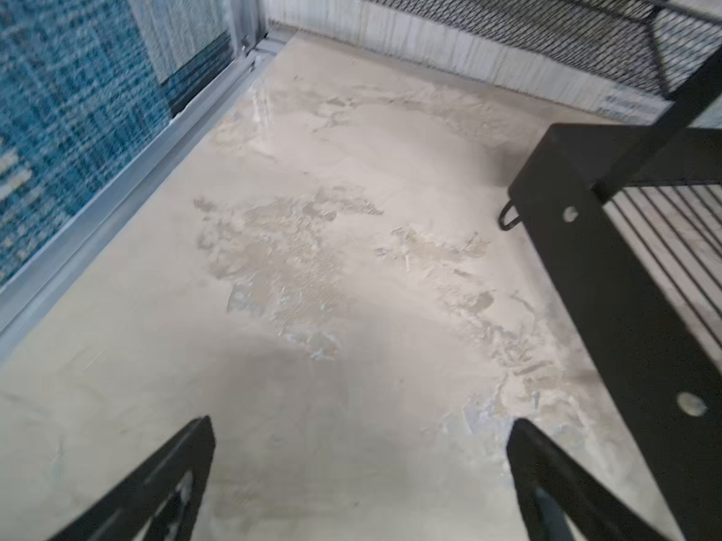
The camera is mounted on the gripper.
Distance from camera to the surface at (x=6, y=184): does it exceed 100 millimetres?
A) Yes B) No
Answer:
A
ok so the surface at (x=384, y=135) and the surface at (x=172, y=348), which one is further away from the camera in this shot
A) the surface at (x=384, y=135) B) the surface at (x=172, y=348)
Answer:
A
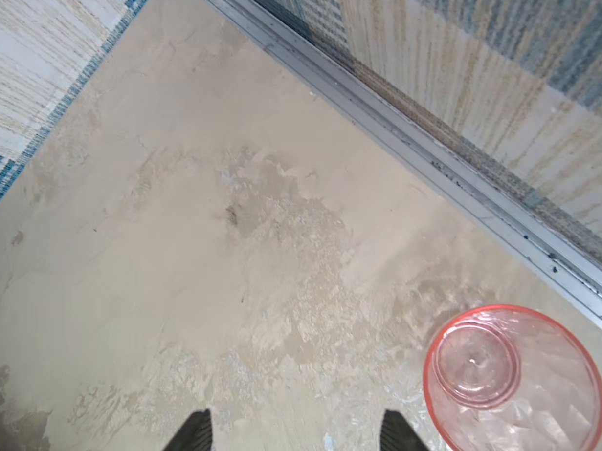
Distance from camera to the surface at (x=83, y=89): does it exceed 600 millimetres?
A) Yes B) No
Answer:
B
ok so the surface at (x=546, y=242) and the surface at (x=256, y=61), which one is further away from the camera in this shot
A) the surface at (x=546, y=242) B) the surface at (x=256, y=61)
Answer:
B
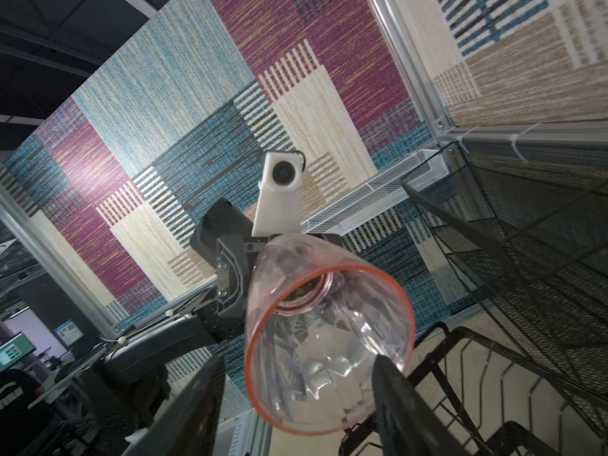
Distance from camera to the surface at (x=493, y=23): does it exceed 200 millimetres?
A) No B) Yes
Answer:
B
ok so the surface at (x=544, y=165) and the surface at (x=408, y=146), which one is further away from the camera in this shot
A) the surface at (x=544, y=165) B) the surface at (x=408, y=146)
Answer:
B
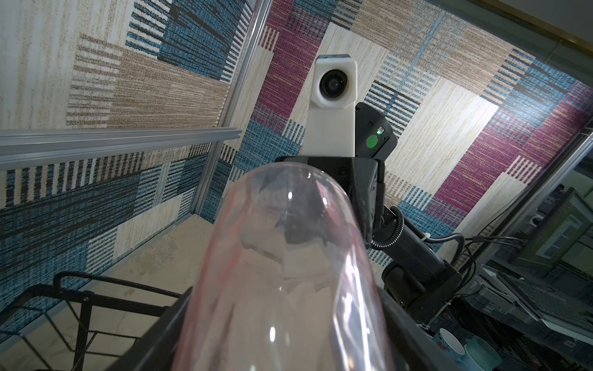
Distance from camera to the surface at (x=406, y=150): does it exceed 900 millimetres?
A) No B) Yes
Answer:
A
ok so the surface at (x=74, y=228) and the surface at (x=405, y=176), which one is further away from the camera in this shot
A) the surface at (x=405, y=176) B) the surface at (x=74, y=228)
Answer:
A
